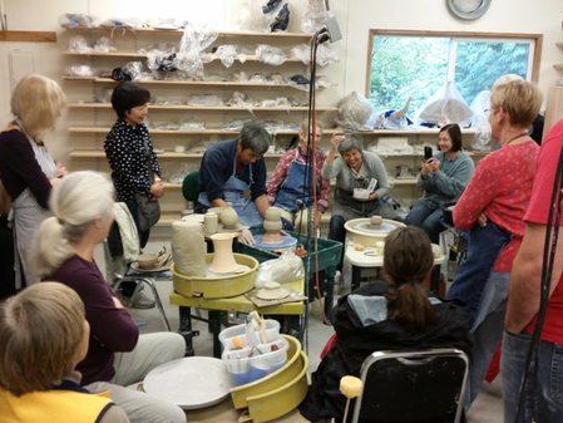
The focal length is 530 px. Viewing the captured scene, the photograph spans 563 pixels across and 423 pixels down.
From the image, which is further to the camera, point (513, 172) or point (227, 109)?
point (227, 109)

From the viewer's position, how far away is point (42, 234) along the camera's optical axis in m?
1.62

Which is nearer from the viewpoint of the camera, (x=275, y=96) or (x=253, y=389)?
(x=253, y=389)

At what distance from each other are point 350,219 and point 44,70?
3.22 metres

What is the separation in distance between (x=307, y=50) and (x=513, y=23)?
86.1 inches

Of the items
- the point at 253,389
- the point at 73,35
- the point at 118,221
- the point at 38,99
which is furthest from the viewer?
the point at 73,35

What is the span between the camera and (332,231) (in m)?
4.02

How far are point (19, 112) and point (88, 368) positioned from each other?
127 cm

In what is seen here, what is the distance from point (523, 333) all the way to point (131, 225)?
206cm

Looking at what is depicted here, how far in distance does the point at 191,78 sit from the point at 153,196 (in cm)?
197

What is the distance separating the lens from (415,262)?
5.84ft

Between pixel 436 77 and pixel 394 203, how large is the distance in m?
1.95

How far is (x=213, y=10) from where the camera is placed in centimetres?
502

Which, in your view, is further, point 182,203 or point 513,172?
point 182,203

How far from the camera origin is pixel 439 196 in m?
4.09

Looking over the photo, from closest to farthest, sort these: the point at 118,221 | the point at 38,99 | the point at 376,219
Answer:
the point at 38,99
the point at 118,221
the point at 376,219

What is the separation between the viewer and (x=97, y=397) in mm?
1190

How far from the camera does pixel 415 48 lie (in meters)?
5.44

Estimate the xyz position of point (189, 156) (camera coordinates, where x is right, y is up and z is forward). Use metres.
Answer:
(-0.89, 0.53, 5.09)

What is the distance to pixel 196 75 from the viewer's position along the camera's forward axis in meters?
4.93

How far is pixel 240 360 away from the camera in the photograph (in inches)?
68.4

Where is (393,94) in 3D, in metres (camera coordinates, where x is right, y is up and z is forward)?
(1.19, 1.25, 5.61)

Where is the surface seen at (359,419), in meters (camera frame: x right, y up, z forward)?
(0.25, -0.68, 1.72)
